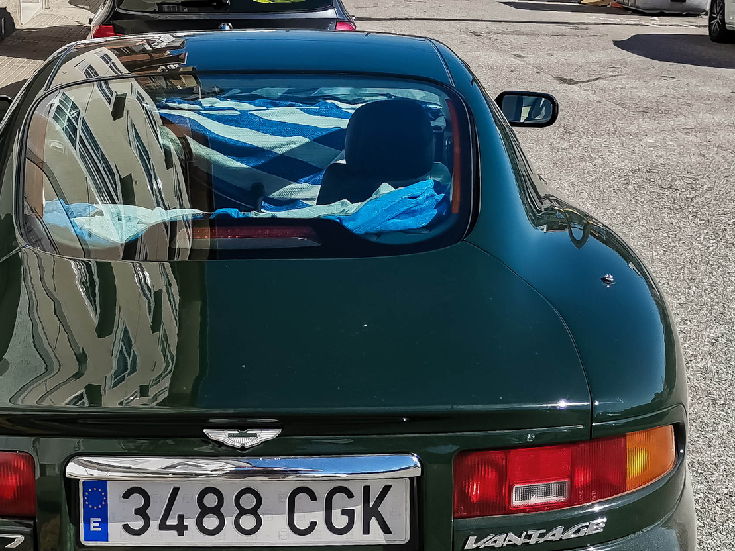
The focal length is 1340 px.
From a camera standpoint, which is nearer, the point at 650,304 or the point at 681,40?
the point at 650,304

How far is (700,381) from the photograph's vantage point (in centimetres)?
544

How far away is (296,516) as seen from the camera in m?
2.44

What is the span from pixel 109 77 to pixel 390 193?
2.96 feet

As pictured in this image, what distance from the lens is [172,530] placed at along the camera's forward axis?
95.1 inches

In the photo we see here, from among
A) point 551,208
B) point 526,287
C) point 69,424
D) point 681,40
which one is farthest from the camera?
point 681,40

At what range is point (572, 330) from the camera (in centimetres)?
274

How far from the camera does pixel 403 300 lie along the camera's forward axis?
9.06ft

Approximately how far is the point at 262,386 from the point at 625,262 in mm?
1187

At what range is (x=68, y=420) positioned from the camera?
2.37m

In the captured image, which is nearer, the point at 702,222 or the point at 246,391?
the point at 246,391

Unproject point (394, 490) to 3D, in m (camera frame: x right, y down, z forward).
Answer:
(0.05, 0.39, 2.46)

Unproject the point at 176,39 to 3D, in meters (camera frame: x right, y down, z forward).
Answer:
(-0.58, -0.72, 4.03)

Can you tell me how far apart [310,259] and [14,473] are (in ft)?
2.73

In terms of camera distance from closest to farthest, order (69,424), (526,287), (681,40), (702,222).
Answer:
(69,424), (526,287), (702,222), (681,40)

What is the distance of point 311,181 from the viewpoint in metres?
3.52

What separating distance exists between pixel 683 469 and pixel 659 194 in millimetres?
6135

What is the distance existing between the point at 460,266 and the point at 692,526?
2.35 ft

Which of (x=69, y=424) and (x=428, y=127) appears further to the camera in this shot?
(x=428, y=127)

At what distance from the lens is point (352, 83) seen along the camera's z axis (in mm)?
3645

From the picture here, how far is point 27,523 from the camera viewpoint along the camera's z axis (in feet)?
7.89

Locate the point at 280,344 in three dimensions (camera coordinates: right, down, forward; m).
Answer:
(-0.17, 0.13, 2.55)

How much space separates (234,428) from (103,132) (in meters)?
1.36
